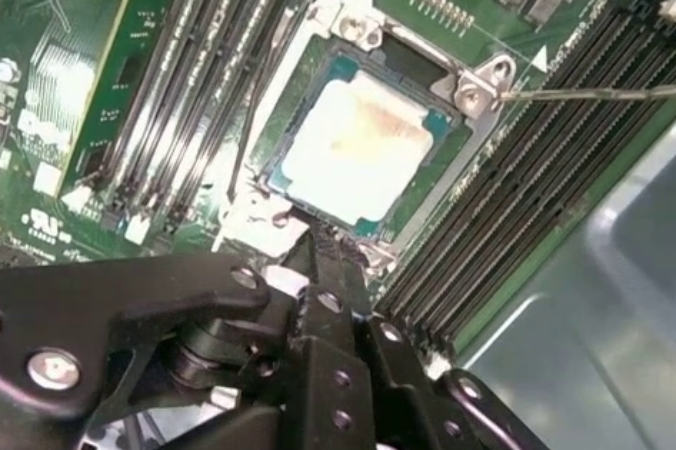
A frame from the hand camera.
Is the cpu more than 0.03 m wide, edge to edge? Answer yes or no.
Yes.

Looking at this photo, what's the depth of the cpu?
Its depth is about 0.194 m.

